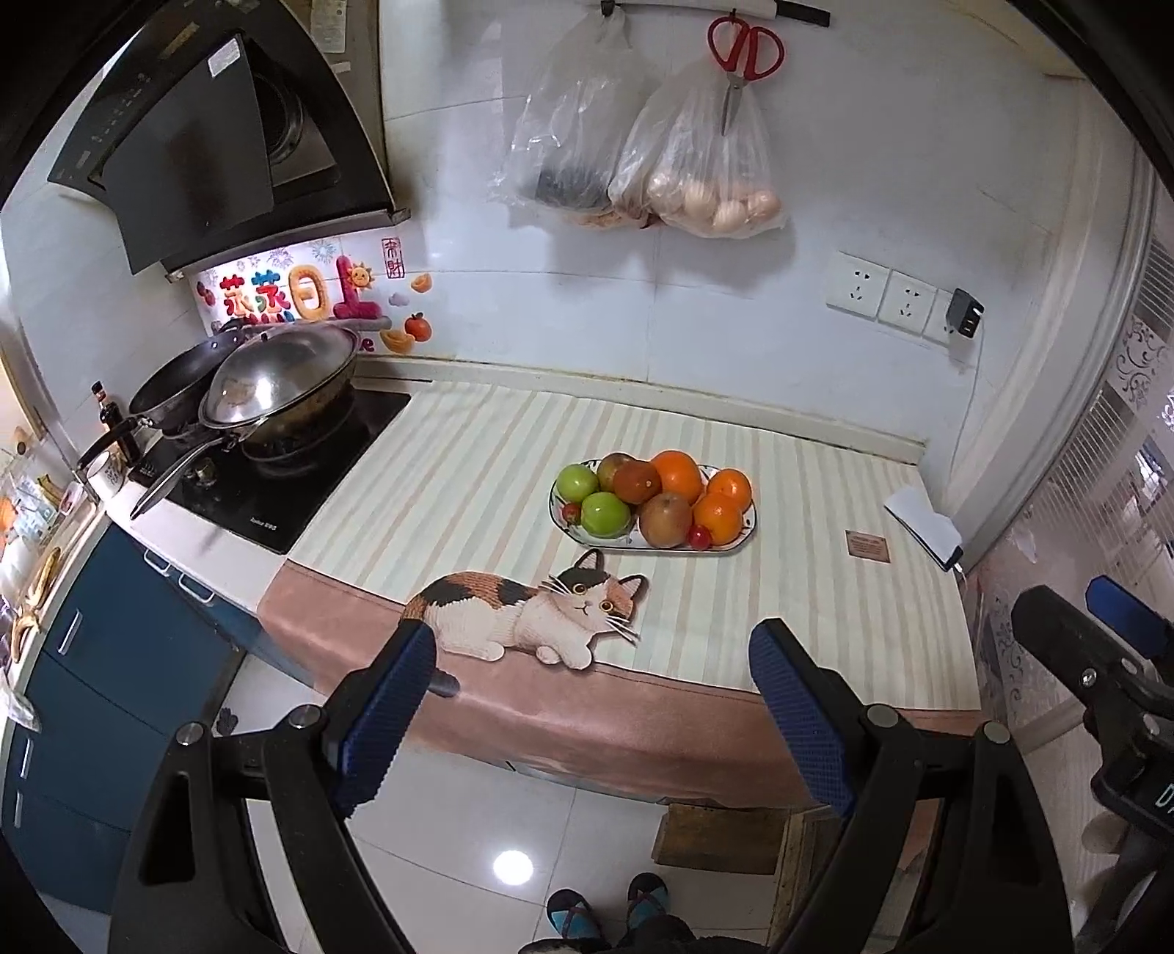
1. I'm wondering whether the brown fruit at <666, 518> is less wide than 30 mm.
nope
2. From where this photo was taken, how far away is the printed cat?
505 mm
3. Which of the brown fruit at <666, 518> and the cream striped cloth is the camera farther from?
the cream striped cloth
